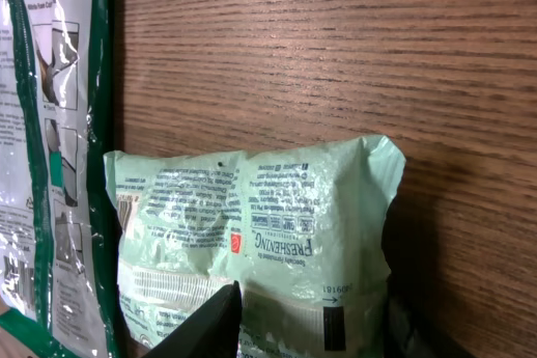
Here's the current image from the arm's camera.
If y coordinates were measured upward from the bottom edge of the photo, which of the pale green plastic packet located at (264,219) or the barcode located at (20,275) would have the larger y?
The pale green plastic packet.
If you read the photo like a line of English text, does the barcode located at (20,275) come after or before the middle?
Before.
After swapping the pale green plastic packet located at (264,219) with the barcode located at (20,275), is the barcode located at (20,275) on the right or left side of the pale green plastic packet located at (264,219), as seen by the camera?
Right.
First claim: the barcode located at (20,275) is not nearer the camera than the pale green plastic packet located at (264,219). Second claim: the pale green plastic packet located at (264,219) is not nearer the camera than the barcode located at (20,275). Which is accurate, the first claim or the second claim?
The first claim.
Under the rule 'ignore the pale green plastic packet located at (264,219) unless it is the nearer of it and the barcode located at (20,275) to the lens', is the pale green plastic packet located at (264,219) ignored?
No.
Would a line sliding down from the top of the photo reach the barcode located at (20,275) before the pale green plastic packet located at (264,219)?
No.
